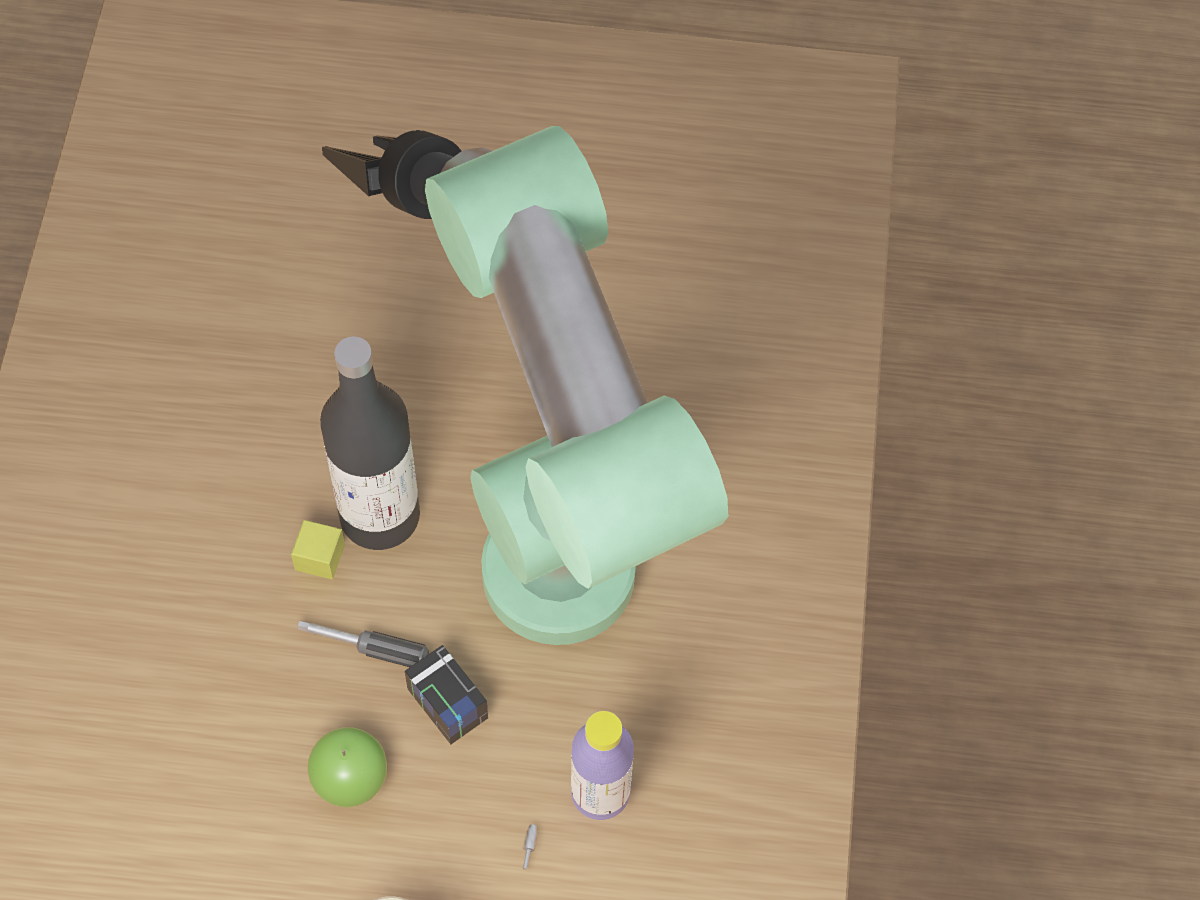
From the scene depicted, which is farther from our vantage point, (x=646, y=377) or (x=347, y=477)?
(x=646, y=377)

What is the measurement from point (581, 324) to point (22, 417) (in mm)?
677

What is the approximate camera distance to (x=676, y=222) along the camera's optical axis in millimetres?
2209

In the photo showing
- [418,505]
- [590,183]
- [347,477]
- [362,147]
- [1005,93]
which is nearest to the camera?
[590,183]

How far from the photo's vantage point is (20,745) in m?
1.937

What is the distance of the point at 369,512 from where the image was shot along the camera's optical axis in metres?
1.962

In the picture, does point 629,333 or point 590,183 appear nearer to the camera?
point 590,183

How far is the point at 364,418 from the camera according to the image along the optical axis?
1.841m

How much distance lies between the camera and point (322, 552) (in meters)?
1.989

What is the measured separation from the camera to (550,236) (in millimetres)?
1746

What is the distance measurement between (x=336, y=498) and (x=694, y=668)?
36.2 centimetres

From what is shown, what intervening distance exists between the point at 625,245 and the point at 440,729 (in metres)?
0.549

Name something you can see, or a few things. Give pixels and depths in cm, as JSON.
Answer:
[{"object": "screwdriver", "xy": [374, 644], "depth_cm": 196.5}, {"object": "box", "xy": [446, 694], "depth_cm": 191.7}]

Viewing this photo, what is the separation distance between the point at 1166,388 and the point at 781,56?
2.812 ft

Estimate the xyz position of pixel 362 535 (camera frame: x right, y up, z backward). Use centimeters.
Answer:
(-22.0, -7.9, -200.9)

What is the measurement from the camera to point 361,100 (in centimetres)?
227.4

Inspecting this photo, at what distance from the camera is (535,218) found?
5.762 feet

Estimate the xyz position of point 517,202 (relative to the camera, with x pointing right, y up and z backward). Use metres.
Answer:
(-0.067, 0.201, -1.762)
